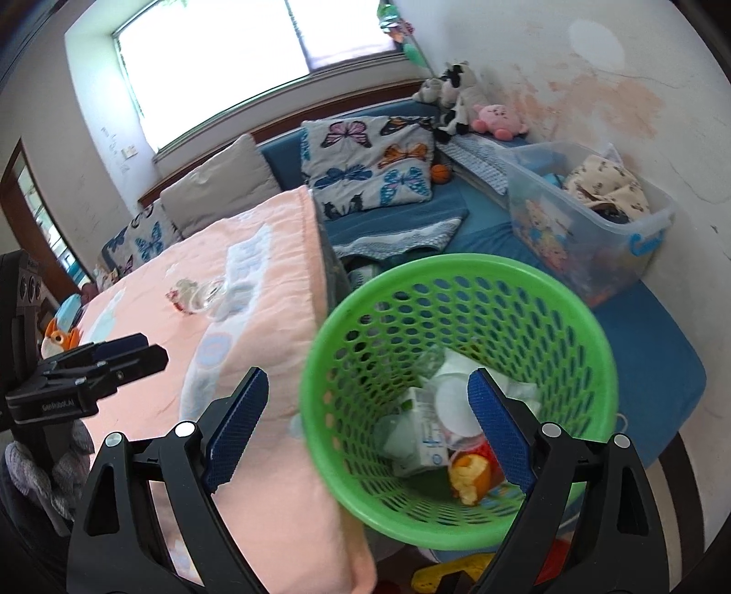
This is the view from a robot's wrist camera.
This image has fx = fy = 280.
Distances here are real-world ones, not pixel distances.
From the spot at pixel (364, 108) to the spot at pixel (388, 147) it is 36.0 cm.
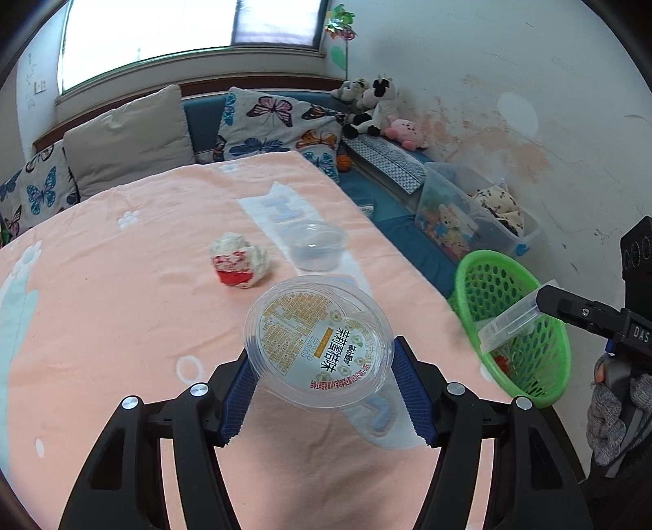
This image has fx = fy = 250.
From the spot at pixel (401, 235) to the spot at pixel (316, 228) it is 60.6 cm.
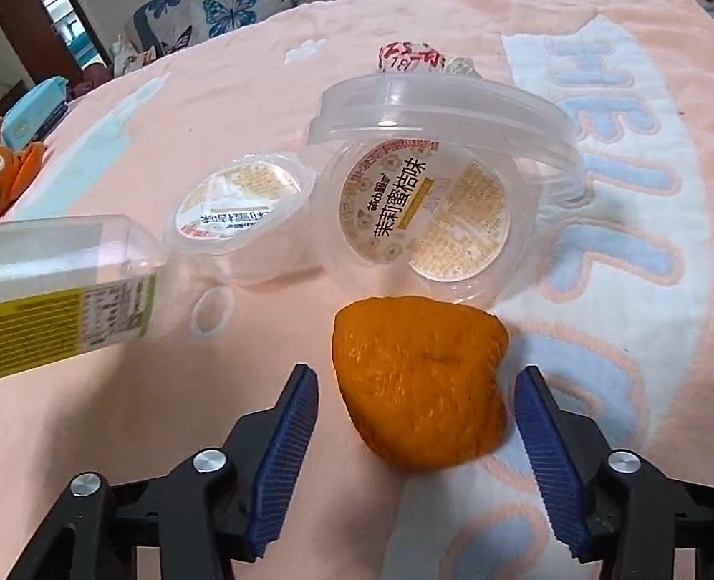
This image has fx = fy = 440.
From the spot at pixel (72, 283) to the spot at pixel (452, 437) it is 13.2 cm.
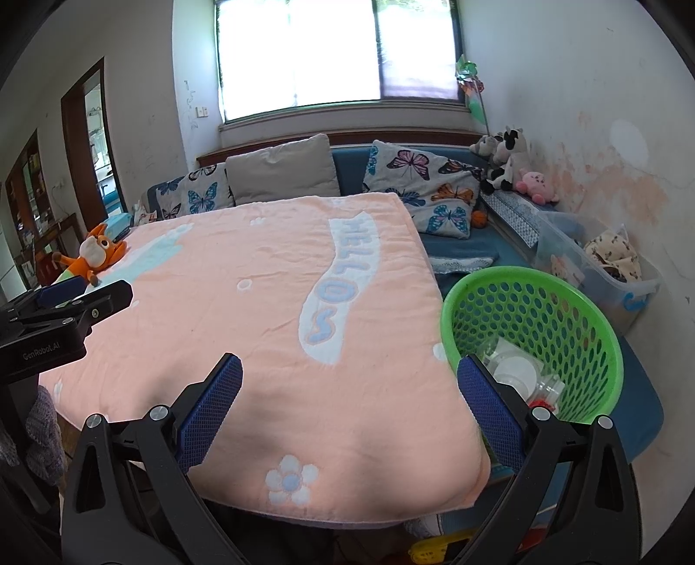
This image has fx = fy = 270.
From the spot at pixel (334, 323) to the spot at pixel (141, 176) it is 215.2 cm.
